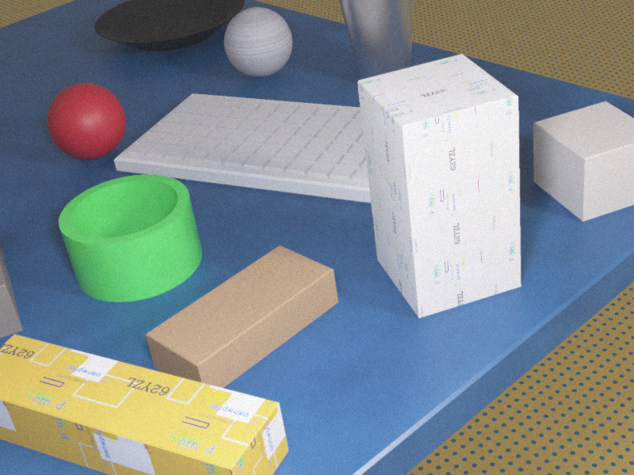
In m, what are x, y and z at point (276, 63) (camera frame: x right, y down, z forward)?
(-0.039, -0.168, 0.922)

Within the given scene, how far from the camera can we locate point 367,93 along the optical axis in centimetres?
57.1

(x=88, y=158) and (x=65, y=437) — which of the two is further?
(x=88, y=158)

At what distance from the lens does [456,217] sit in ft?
1.86

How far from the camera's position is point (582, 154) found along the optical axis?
0.64 meters

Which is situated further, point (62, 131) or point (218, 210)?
point (62, 131)

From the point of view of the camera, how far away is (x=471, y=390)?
0.55 meters

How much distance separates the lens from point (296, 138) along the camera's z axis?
0.79m

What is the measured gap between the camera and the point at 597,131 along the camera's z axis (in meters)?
0.67

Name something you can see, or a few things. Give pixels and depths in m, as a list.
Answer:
- ball (257, 42): 0.904 m
- plate (166, 22): 1.109 m

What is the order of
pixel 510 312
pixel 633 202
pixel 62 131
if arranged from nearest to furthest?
1. pixel 510 312
2. pixel 633 202
3. pixel 62 131

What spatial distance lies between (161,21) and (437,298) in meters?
0.65

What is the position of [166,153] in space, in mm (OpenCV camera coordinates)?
(-127, -70, 802)

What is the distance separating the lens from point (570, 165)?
2.156 ft

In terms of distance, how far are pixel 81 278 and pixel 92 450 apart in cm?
17.7

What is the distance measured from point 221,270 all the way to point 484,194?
20.4 centimetres

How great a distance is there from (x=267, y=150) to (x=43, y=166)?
0.698 ft

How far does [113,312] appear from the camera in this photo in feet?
2.12
